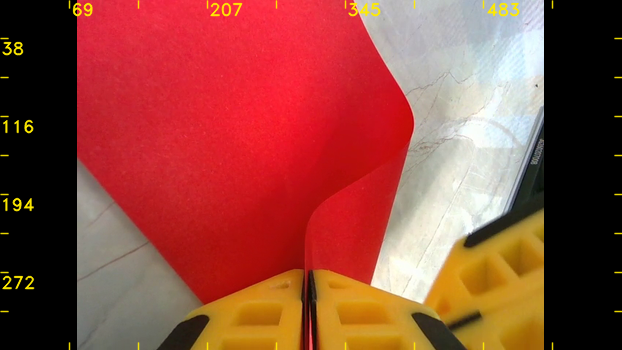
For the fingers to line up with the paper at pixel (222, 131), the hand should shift 22 mm to the left.
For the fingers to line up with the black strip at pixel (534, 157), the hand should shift 253 mm to the right.
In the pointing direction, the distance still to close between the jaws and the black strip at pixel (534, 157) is 223 mm.
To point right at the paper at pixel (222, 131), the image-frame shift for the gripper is up.
